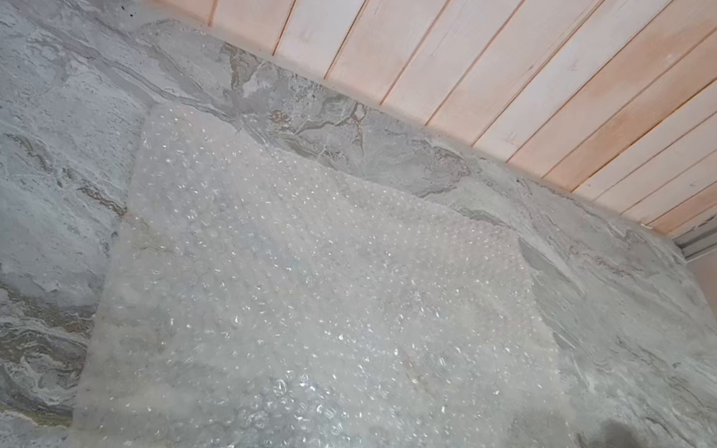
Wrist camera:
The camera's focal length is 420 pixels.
In camera coordinates, point (295, 178) has a depth of 35.5cm.
From where the picture was taken, point (100, 238) is about 23.7cm away.
From the viewpoint of this photo, point (329, 180) is 37.6cm away.
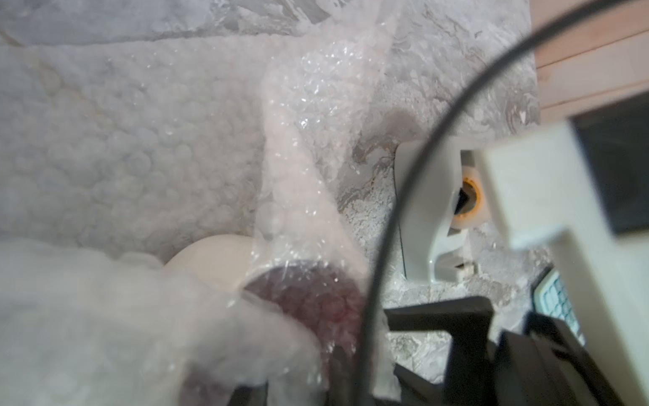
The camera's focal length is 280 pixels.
In camera coordinates, point (168, 179) has a depth of 14.4cm.
From where the picture was taken, point (94, 0) is about 12.5cm away.
From the viewpoint of this photo, point (199, 175) is 15.4cm away.
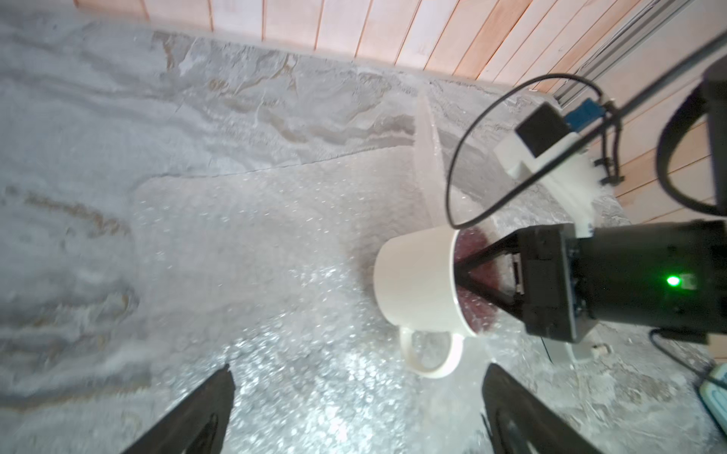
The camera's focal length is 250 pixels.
In camera coordinates, point (406, 19) has a depth of 38.5cm.
From where the picture was taken, point (552, 17) is about 44.7cm away.
From the viewpoint of this photo, point (205, 80) is 28.4cm away.
